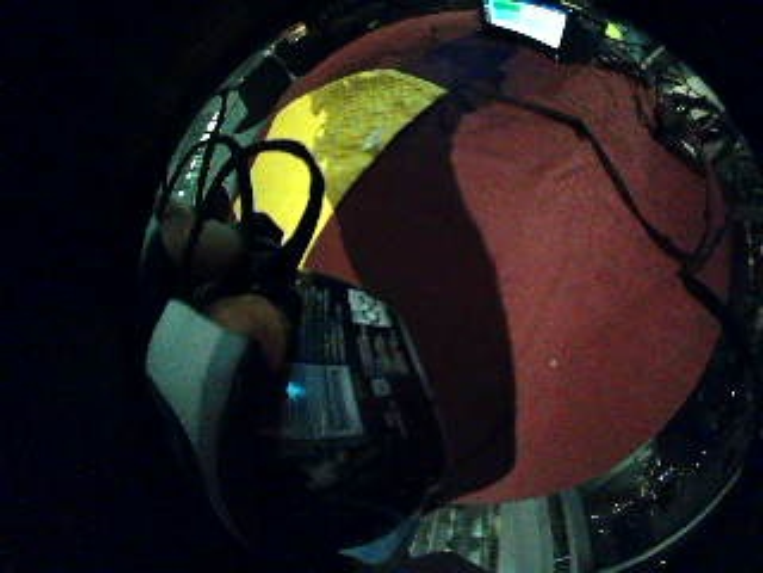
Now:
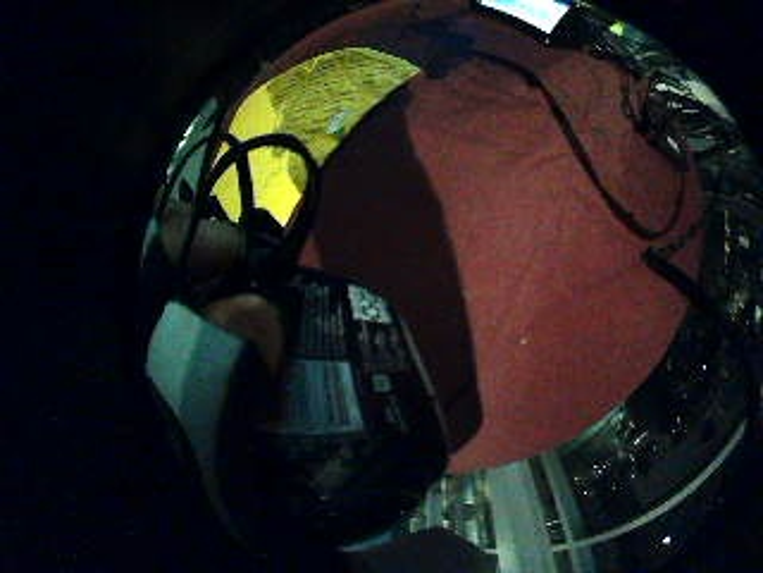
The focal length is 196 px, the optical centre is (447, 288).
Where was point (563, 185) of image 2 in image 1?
[589, 197]
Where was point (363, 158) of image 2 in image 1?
[395, 176]
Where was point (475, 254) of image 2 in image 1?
[504, 269]
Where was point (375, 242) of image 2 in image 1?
[404, 255]
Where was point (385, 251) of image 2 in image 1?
[413, 265]
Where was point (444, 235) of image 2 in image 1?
[473, 250]
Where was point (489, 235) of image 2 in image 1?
[518, 250]
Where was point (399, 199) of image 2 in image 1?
[429, 214]
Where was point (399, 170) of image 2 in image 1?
[429, 187]
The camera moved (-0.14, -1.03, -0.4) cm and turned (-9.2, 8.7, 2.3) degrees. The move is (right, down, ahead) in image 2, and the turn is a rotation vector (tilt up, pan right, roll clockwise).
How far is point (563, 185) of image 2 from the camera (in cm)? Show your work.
Same point in image 1: (589, 197)
Lens distortion: too large to triangulate
Depth ≈ 10.3 cm
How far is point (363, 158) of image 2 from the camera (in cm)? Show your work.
Same point in image 1: (395, 176)
Lens distortion: too large to triangulate
Depth ≈ 11.2 cm
